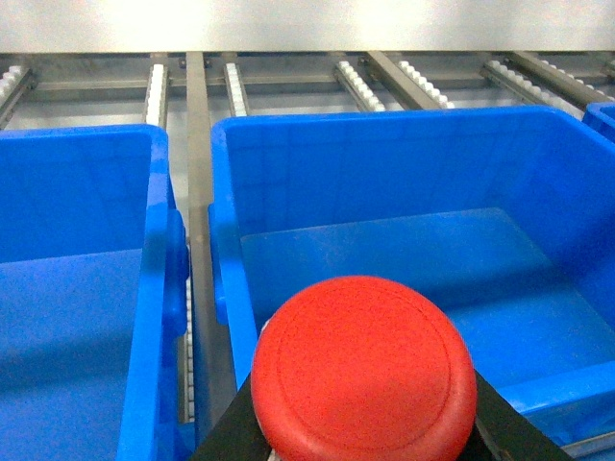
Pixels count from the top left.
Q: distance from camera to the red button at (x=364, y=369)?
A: 6.5 cm
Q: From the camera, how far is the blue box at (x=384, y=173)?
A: 47.8 cm
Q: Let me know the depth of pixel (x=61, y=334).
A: 38.6 cm
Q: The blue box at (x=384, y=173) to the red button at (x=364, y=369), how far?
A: 43.2 cm
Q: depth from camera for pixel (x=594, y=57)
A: 116.5 cm
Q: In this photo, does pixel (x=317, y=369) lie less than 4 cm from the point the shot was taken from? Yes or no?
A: no
